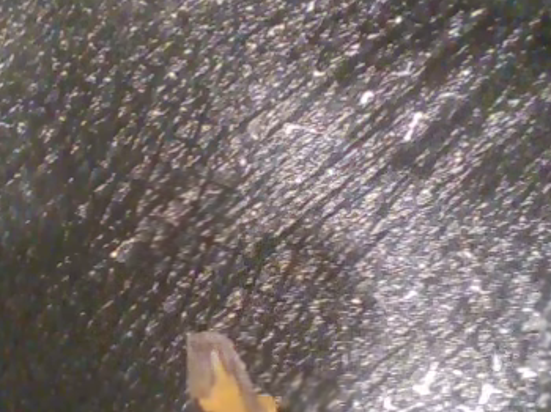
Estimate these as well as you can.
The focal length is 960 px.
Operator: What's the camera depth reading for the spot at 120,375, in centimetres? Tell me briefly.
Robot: 31.1 centimeters or so.
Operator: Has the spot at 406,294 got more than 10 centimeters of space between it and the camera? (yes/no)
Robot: Yes.
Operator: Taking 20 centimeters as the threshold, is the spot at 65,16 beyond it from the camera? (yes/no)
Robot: Yes.
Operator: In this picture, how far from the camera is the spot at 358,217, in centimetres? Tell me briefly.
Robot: Looks like 31.1 centimeters.
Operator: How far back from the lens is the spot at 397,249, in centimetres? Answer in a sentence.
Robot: It's about 31.2 centimeters away.
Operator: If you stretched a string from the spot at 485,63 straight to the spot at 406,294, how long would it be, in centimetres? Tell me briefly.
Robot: About 7.8 centimeters apart.
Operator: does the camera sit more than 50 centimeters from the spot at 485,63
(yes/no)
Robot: No.
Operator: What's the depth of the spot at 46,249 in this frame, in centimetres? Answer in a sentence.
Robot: I'd estimate 30.9 centimeters.
